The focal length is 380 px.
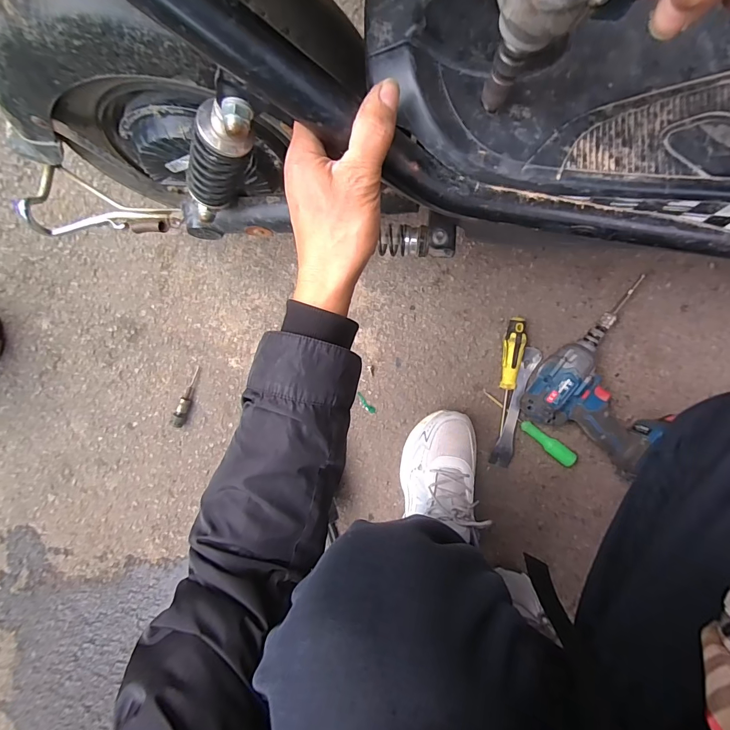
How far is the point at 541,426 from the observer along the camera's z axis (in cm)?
61.5

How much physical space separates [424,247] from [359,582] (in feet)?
1.08

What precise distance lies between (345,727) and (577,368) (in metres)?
0.52

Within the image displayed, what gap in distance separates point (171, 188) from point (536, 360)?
0.56 meters

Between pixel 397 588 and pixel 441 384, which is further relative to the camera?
pixel 441 384

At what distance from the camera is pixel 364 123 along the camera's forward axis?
0.772ft

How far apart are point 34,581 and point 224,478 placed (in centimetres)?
73.9

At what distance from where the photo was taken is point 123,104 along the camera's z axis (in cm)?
39.5

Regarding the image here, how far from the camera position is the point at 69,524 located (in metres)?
0.69

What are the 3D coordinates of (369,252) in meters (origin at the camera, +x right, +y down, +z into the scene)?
(0.003, -0.079, 0.265)

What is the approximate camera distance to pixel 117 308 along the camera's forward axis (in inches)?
25.88

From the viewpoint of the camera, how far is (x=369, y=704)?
0.491ft

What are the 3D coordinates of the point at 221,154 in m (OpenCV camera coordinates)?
(-0.114, -0.167, 0.299)

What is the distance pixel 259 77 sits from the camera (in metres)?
0.22

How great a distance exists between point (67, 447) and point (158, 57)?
66.7cm

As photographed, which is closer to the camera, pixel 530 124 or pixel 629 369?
pixel 530 124

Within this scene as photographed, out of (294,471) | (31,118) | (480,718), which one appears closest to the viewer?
(480,718)

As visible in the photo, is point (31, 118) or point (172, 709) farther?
point (31, 118)

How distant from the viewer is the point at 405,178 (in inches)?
10.83

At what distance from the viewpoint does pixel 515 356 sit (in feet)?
1.90

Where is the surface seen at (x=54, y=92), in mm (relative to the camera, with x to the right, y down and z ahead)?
(-269, -236, 326)

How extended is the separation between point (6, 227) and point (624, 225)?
0.93 m

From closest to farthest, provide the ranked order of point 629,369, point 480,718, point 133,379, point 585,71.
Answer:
point 480,718
point 585,71
point 629,369
point 133,379
